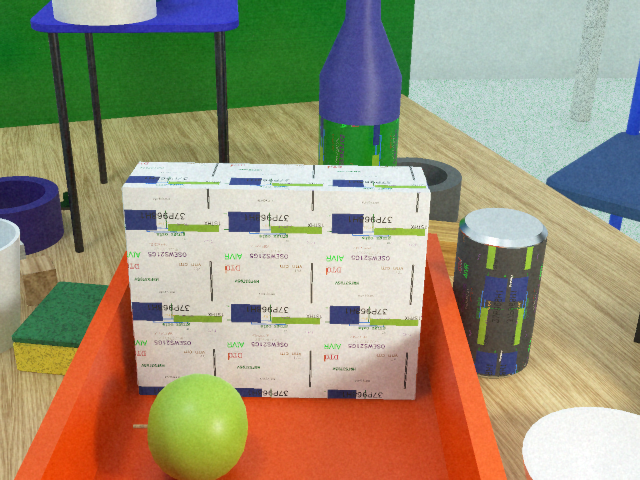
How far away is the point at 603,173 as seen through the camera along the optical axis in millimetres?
1576

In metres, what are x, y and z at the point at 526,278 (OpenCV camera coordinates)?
(0.153, 0.028, 0.605)

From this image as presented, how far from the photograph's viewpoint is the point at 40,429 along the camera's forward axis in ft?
1.529

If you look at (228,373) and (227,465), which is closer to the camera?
(227,465)

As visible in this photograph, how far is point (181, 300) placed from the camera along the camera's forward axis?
1.899 feet

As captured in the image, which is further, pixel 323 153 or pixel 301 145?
pixel 301 145

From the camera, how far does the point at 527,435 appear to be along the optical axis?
51.6 cm

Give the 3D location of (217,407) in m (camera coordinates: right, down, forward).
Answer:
(-0.063, 0.103, 0.504)

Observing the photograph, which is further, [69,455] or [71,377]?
[71,377]

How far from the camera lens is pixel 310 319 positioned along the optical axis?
1.917ft

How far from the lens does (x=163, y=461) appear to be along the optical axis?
50.4 centimetres

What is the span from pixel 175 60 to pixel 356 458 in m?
0.825

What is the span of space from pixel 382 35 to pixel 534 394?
33.4 cm

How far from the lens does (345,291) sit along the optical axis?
1.888ft

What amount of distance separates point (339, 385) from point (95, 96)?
0.518 meters

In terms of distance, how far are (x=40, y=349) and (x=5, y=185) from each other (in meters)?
0.308

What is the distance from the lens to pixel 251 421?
1.931ft
